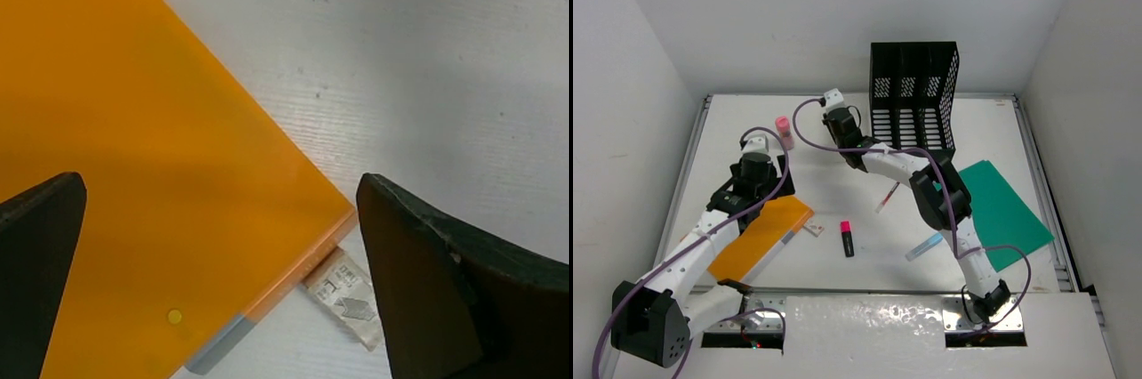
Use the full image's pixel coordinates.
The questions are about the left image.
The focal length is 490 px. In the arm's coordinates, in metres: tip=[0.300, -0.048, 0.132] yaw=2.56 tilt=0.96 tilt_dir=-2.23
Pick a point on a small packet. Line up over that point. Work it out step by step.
Small packet: pixel (346, 293)
Going straight down, the gripper lands at: (205, 174)
Offset right in the picture ≈ 0.079 m
Offset up in the picture ≈ -0.068 m
Picture right, in the arm's axes = (cos(yaw), sin(yaw)) = (cos(2.56), sin(2.56)) = (-0.836, 0.549)
Picture up, in the arm's axes = (-sin(yaw), cos(yaw)) = (-0.549, -0.836)
Move = offset right * picture right + offset up * picture up = 0.079 * (-0.836, 0.549) + (-0.068) * (-0.549, -0.836) = (-0.029, 0.100) m
Target = tip + move = (0.300, -0.048) + (-0.029, 0.100) = (0.271, 0.052) m
Length of the move = sqrt((-0.029)^2 + 0.100^2) = 0.104 m
Already lined up (within 0.02 m)? 0.104 >= 0.02, so no
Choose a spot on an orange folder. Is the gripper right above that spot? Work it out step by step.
Orange folder: pixel (47, 138)
Going straight down, the gripper lands at: (205, 174)
Offset right in the picture ≈ -0.087 m
Offset up in the picture ≈ 0.021 m
Picture right, in the arm's axes = (cos(yaw), sin(yaw)) = (cos(2.56), sin(2.56)) = (-0.836, 0.549)
Picture up, in the arm's axes = (-sin(yaw), cos(yaw)) = (-0.549, -0.836)
Move = offset right * picture right + offset up * picture up = -0.087 * (-0.836, 0.549) + 0.021 * (-0.549, -0.836) = (0.061, -0.065) m
Target = tip + move = (0.300, -0.048) + (0.061, -0.065) = (0.361, -0.113) m
Length of the move = sqrt(0.061^2 + (-0.065)^2) = 0.089 m
Lined up (within 0.02 m)? 0.089 >= 0.02, so no
